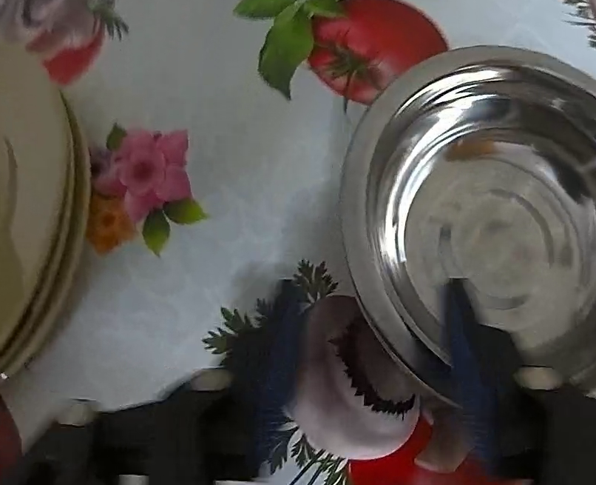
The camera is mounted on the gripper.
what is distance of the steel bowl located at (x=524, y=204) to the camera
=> 16.3 centimetres
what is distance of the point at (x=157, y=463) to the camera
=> 6.4 centimetres
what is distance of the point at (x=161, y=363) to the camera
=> 14.9 centimetres
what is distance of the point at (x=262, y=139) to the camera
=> 17.3 centimetres
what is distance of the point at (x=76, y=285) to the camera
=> 15.6 centimetres
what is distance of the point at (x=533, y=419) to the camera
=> 7.0 centimetres
